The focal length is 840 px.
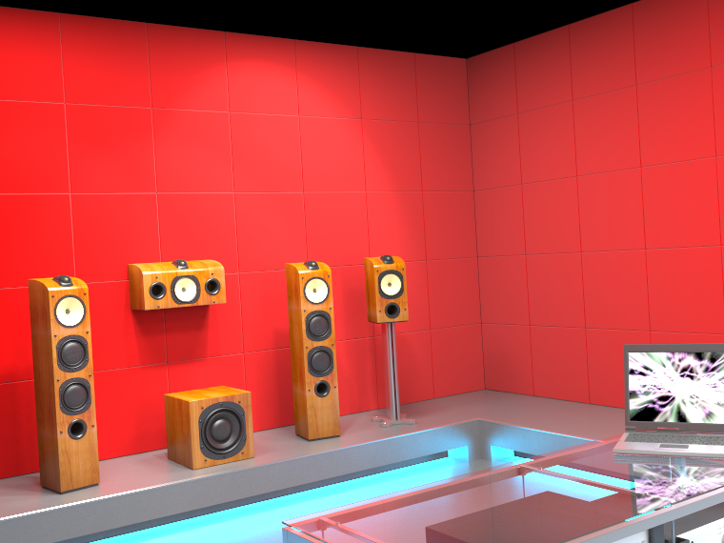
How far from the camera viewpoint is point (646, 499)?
6.64ft

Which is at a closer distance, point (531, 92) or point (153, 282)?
point (153, 282)

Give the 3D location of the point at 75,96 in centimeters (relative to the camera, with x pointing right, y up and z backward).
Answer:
(-159, 97, -469)

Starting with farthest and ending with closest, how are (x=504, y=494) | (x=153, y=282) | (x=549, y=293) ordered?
(x=549, y=293) > (x=153, y=282) > (x=504, y=494)

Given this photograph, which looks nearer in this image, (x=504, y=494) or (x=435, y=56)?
(x=504, y=494)

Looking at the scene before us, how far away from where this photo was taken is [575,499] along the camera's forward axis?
206cm

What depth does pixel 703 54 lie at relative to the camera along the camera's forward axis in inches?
187

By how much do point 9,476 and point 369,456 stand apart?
194 centimetres

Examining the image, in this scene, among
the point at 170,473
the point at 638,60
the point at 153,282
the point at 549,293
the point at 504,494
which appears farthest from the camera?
the point at 549,293

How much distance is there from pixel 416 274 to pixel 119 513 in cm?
280

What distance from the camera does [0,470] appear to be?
4.43m

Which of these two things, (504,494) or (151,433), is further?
(151,433)

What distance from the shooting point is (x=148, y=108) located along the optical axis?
493 centimetres

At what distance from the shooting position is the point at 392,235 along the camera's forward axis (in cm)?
593

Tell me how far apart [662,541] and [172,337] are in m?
3.50

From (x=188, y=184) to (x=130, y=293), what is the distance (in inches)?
29.4

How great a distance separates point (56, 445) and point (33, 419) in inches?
21.7

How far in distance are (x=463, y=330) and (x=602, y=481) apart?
13.4ft

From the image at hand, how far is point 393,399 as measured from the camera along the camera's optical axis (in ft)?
17.3

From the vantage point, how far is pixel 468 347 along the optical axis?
6312 mm

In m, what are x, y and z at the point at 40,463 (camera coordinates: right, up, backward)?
(-1.60, -0.95, -4.20)

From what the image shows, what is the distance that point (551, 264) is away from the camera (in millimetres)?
5783

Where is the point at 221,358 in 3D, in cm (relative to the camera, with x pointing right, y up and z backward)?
(-86, -53, -516)
